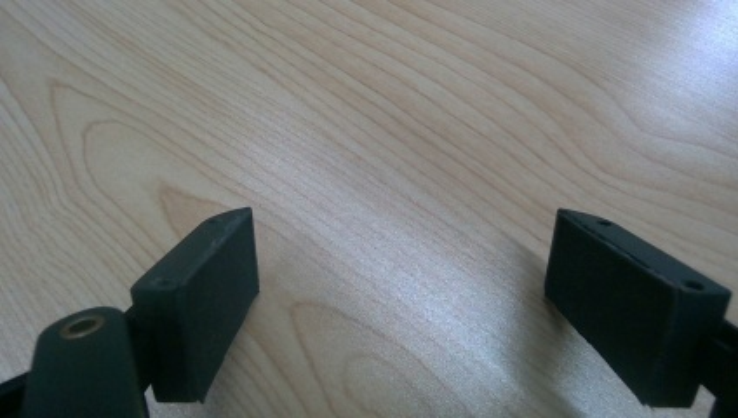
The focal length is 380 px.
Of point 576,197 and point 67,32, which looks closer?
point 576,197

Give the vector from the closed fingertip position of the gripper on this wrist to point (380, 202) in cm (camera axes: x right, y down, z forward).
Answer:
(-0.5, -0.8, 0.2)

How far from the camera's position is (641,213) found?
11.3cm

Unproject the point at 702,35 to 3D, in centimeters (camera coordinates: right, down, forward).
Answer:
(13.5, -7.0, 15.2)

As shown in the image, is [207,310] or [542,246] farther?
[542,246]

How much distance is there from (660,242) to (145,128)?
0.17m

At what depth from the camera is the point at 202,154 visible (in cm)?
12.4

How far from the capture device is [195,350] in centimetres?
6.3

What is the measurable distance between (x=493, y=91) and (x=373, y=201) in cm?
6.3

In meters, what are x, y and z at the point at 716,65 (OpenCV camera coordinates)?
(0.132, -0.055, 0.143)

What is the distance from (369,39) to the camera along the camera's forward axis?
0.495ft

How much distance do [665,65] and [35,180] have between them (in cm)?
22.5

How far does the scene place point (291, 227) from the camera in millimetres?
111

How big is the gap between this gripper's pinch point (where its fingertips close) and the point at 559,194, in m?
0.05

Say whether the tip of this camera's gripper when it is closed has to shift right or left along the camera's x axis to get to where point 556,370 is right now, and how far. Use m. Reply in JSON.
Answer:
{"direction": "right", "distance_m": 0.037}

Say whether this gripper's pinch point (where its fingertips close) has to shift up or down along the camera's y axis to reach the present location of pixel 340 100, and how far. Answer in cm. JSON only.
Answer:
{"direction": "up", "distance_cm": 4.5}

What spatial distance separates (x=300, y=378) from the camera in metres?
0.09

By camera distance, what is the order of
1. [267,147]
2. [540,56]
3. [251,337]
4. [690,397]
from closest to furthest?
[690,397] < [251,337] < [267,147] < [540,56]

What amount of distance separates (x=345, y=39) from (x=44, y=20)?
127mm

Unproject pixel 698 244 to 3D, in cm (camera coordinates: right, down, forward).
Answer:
(9.5, 1.0, 10.8)

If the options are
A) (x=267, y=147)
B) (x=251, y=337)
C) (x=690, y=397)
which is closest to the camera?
(x=690, y=397)

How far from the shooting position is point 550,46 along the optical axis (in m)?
0.15

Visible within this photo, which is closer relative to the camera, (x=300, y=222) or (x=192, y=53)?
(x=300, y=222)

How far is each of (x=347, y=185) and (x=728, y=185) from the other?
11.9 centimetres

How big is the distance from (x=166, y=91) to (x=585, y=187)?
147 mm

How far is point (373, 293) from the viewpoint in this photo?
10.1 centimetres

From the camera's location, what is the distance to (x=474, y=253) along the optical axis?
4.20 inches
